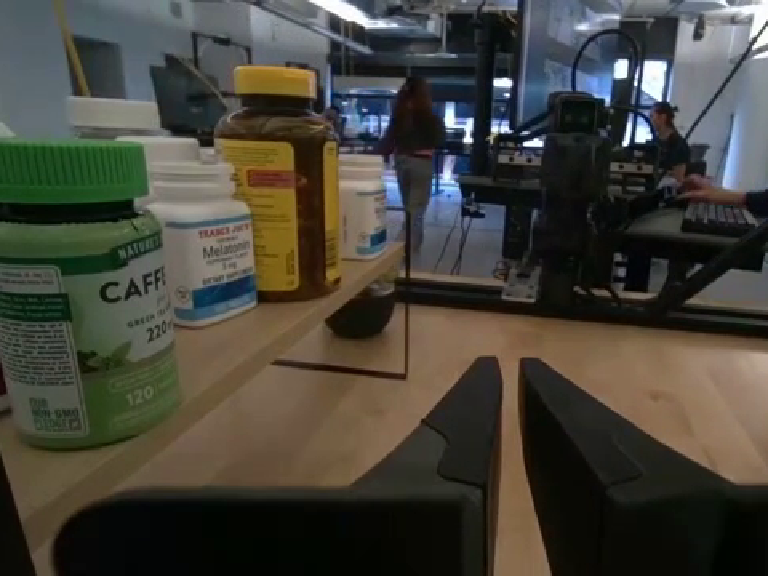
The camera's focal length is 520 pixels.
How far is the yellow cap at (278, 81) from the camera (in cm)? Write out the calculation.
Real span ≈ 4.3 cm
Opposite edges: (234, 79), (313, 83)
Apparent span = √((313 − 234)² + (83 − 79)²) = 79 px
Distance from the camera = focal length × real span ÷ apparent span = 520 × 4.3 ÷ 79 = 28.3 cm
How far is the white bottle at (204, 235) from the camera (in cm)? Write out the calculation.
Real span ≈ 8.2 cm
Opposite edges: (187, 161), (225, 318)
Apparent span = √((225 − 187)² + (318 − 161)²) = 162 px
Distance from the camera = focal length × real span ÷ apparent span = 520 × 8.2 ÷ 162 = 26.3 cm
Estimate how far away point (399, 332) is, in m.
0.68
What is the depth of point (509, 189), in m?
1.28
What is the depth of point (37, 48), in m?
4.18
